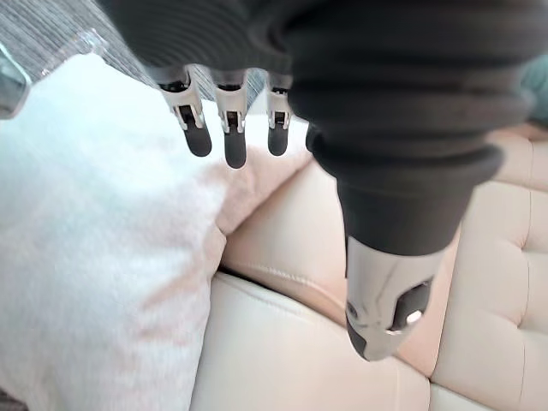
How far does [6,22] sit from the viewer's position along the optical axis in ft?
1.082

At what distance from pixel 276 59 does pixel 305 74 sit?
0.014 metres

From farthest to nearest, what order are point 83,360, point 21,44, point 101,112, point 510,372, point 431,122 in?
point 510,372 → point 21,44 → point 101,112 → point 83,360 → point 431,122

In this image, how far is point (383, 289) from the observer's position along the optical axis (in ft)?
0.253

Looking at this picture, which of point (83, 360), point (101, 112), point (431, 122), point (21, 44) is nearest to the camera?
point (431, 122)

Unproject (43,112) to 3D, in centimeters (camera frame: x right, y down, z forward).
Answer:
(-22.4, -9.5, 24.6)

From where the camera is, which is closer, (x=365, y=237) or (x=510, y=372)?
(x=365, y=237)

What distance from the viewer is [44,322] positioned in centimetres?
16.1

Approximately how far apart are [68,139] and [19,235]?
0.089 metres

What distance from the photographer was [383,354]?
9.7 centimetres

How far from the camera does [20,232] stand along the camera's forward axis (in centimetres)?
17.8

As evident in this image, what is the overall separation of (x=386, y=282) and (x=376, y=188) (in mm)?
31

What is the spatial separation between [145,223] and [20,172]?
115mm

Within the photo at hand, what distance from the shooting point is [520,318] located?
604 millimetres

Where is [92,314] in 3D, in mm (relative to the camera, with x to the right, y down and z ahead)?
(-117, 63, 163)

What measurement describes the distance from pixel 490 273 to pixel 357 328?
771 mm

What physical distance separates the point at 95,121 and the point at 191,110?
6.10 inches

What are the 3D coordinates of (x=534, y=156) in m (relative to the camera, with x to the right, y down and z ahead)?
(0.782, -0.175, 0.804)

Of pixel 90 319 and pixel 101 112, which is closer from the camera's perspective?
pixel 90 319

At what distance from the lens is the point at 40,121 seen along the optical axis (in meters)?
0.238

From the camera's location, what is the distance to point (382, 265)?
0.236 feet

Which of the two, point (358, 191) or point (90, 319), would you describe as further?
point (90, 319)

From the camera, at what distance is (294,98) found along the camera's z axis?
2.38 inches
